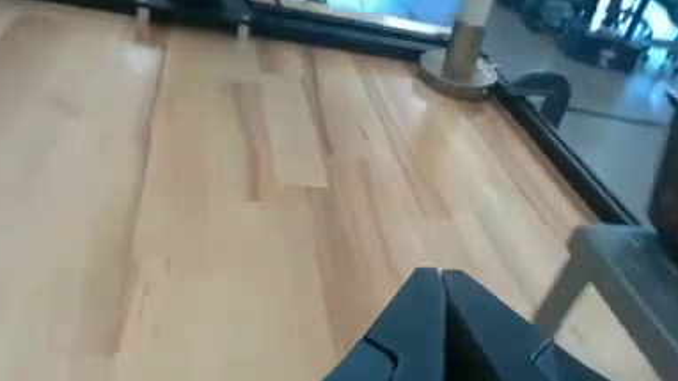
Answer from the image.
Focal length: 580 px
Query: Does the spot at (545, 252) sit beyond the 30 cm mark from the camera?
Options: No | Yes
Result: Yes
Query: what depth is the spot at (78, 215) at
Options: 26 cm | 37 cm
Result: 37 cm
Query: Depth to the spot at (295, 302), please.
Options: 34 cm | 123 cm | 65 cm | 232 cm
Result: 34 cm
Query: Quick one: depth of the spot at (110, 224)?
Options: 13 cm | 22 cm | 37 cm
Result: 37 cm
